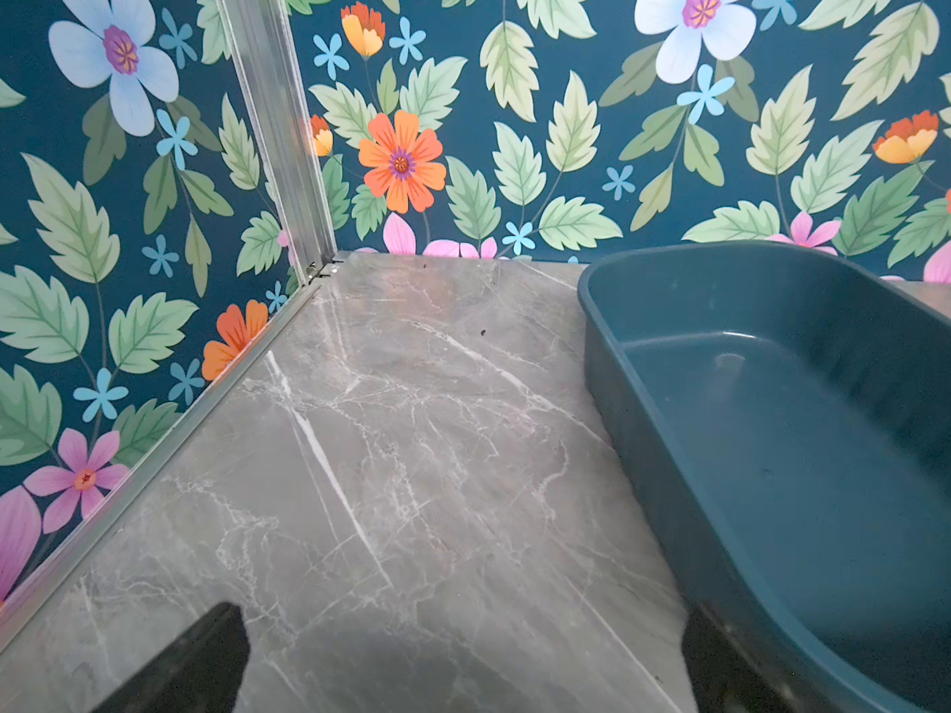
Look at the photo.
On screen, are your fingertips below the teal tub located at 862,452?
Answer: Yes
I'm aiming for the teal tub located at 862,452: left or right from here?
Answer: Right
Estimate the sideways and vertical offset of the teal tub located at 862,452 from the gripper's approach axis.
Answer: Right 0.205m, down 0.053m
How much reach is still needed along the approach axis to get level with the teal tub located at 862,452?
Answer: Approx. 0.126m
